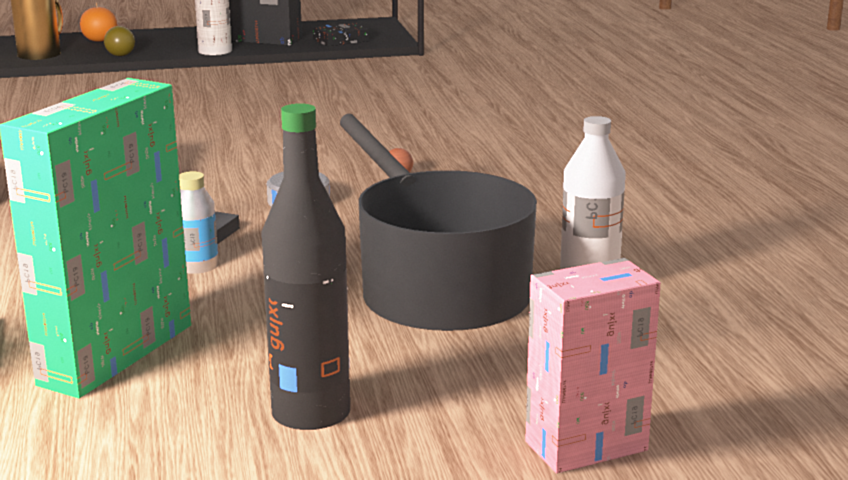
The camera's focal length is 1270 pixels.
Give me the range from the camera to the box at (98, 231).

1.22 meters

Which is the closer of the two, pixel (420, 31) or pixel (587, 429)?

Pixel (587, 429)

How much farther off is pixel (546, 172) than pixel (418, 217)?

0.32 meters

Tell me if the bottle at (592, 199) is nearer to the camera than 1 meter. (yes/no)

No

